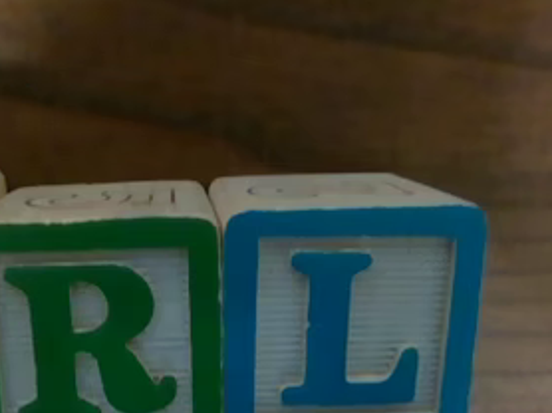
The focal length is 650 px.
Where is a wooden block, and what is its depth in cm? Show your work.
Position in the image: (352, 247)
Opposite edges: (225, 311), (477, 311)
Size in pixels = 477 − 225 = 252 px
Actual size ≈ 2.9 cm
Depth = focal length × actual size ÷ size in pixels = 650 × 2.9 ÷ 252 = 7.5 cm
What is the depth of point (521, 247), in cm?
10.5
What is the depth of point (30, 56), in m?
0.10
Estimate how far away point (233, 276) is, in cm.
7.2
